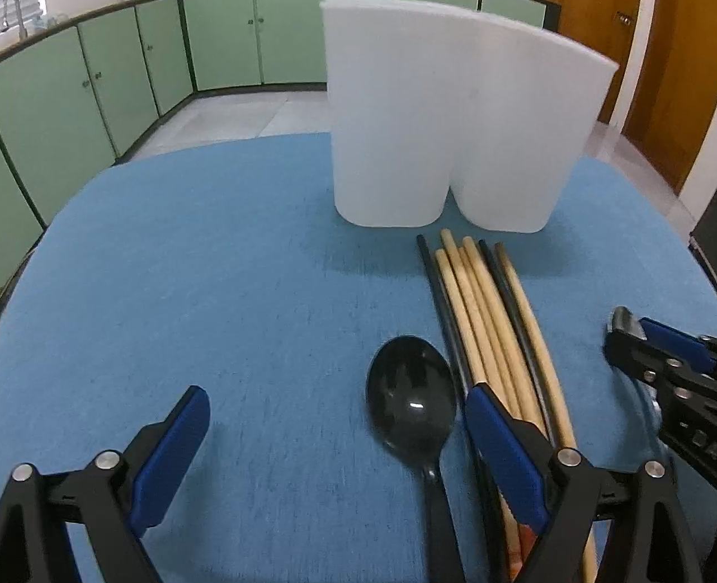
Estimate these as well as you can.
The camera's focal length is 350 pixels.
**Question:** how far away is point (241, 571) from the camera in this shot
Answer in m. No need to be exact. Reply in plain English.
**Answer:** The z-distance from the camera to point (241, 571) is 0.08 meters.

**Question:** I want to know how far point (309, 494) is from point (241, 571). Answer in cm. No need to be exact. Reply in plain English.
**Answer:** The Euclidean distance from point (309, 494) to point (241, 571) measures 4 centimeters.

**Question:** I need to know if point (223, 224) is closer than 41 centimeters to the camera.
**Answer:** Yes

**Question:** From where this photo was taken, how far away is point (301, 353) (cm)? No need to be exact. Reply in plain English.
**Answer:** The distance from the camera to point (301, 353) is 14 centimeters.

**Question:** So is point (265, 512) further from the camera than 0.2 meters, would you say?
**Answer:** No

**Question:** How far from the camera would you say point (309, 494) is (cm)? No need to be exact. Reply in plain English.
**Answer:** From where the picture was taken, point (309, 494) is about 10 centimeters away.

